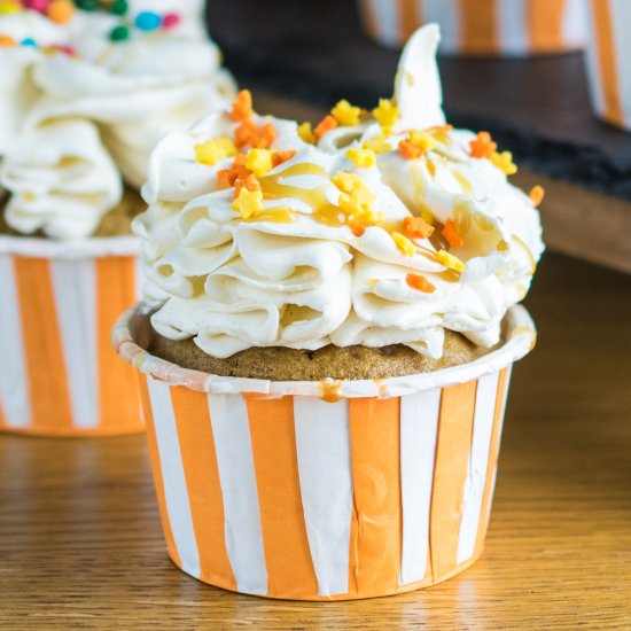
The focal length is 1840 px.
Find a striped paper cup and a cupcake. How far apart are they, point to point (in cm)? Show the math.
Striped paper cup: at (324, 472), depth ≈ 27.5 cm
Cupcake: at (329, 342), depth ≈ 27.3 cm
Difference across the image ≈ 1.9 cm
Depth difference = 27.5 - 27.3 = 0.2 cm
Distance = √(difference across the image² + depth difference²) = √(1.9² + 0.2²) = 1.9 cm
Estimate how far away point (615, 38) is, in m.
0.346
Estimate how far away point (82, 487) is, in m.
0.330
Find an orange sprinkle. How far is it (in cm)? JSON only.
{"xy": [255, 134], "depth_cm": 29.2}
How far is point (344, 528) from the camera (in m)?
0.278
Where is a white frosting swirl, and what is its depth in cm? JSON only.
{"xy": [324, 250], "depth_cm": 26.6}
